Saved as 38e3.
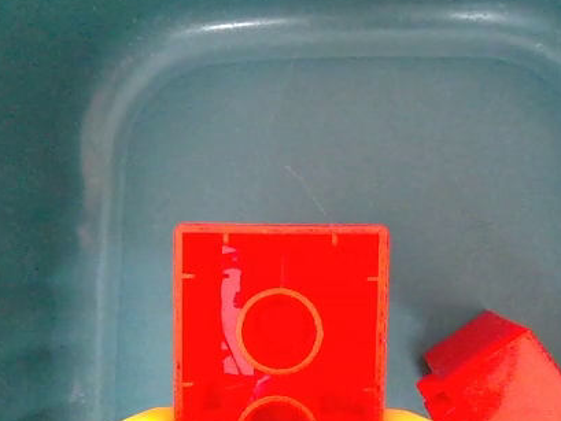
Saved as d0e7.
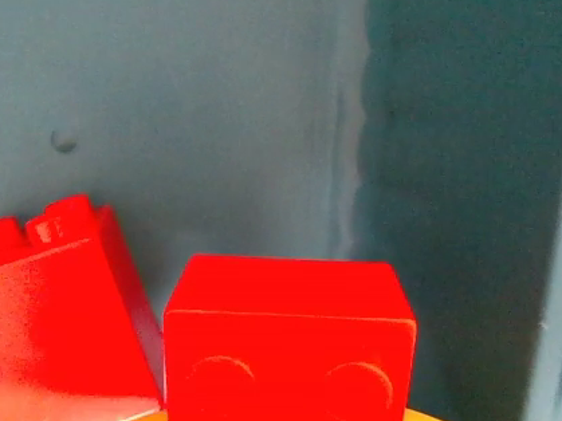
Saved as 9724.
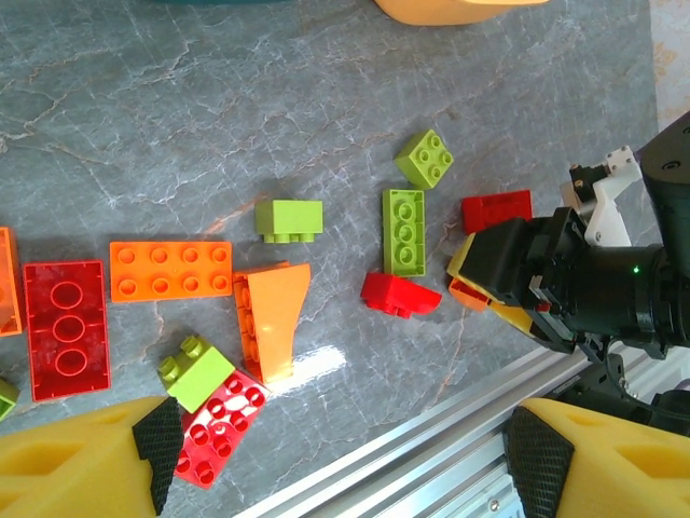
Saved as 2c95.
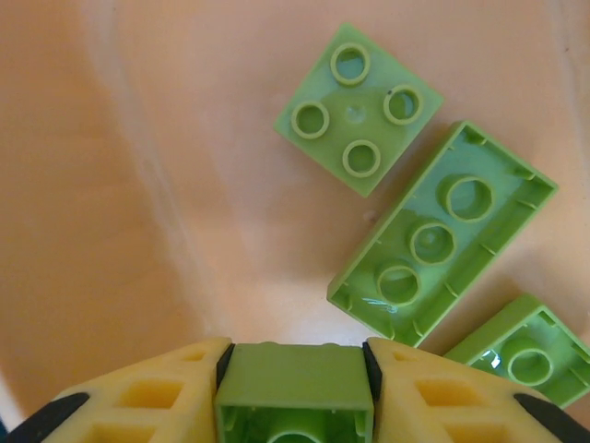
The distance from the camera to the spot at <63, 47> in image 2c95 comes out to 4.0 in.
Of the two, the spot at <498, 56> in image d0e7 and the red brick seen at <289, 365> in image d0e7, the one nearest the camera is the red brick seen at <289, 365> in image d0e7.
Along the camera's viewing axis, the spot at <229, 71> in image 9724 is 10.0 in out.
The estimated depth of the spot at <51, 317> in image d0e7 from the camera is 3.7 in.
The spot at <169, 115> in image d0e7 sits 4.9 in from the camera.
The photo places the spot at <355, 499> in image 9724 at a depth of 12.2 in.
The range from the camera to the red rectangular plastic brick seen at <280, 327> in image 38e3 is 2.9 in.
